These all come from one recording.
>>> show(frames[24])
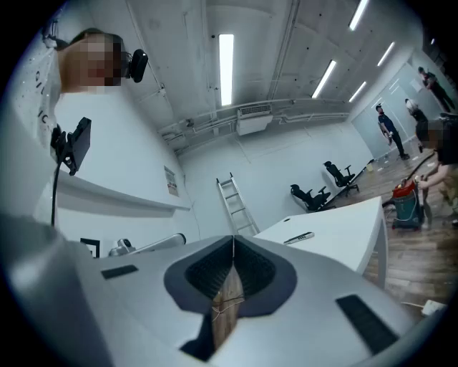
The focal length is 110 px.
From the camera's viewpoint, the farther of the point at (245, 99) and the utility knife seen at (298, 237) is the point at (245, 99).
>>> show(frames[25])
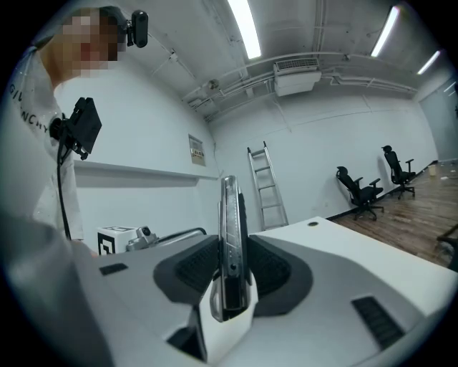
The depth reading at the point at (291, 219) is 2.08 m.
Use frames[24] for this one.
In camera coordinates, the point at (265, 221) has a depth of 2.55 m.
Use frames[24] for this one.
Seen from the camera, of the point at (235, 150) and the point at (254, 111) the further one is the point at (235, 150).
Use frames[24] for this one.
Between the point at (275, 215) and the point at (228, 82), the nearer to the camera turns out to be the point at (228, 82).
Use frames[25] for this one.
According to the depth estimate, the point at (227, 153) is 2.60 m from the camera.
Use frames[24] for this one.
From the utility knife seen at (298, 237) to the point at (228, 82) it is 2.22 m.
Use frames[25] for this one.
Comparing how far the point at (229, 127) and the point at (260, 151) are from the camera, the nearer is the point at (260, 151).
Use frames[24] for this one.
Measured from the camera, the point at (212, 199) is 2.66 m away.
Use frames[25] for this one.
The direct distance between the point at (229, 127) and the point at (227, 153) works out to 0.69 m.
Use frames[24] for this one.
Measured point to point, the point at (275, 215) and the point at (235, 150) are 2.16 m apart.
